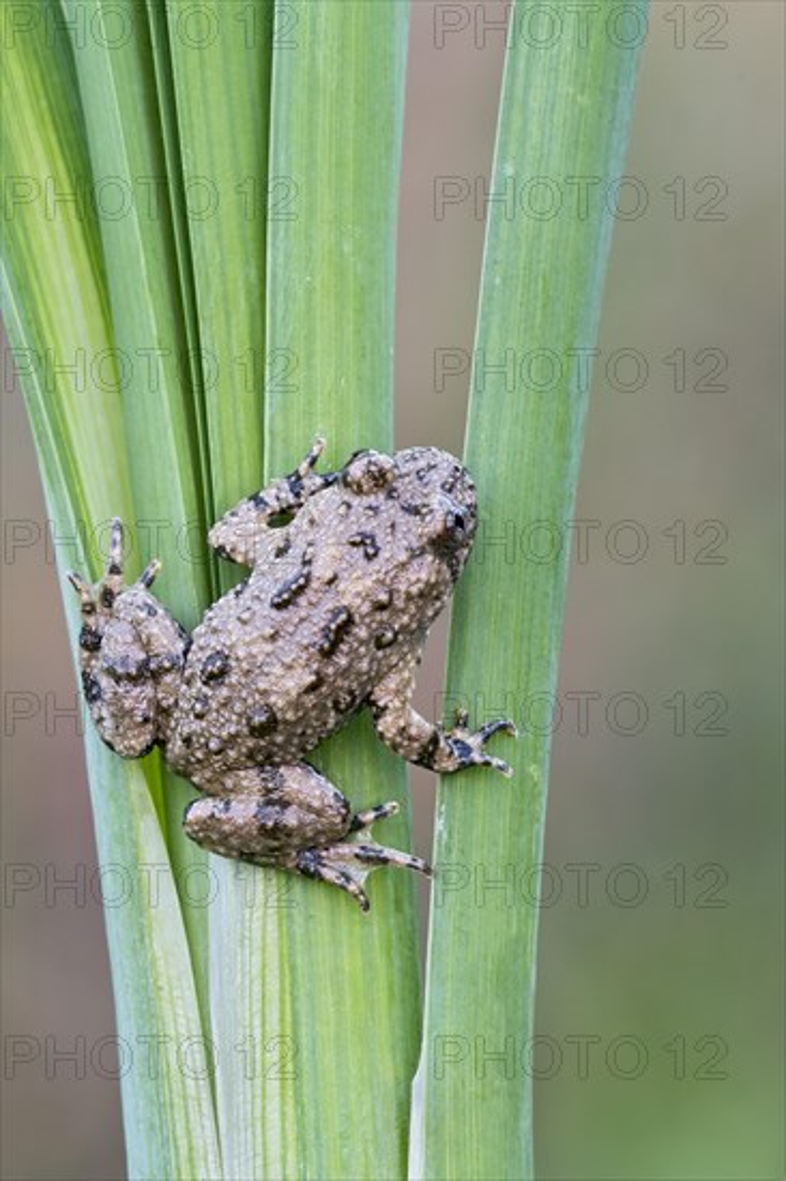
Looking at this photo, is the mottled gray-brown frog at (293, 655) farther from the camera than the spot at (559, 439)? yes
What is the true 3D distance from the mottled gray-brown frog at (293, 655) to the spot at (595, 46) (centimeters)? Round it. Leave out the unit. 7
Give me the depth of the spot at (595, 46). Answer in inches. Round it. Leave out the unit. 7
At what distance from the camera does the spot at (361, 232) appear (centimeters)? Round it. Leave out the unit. 19
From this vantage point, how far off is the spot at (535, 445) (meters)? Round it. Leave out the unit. 0.19
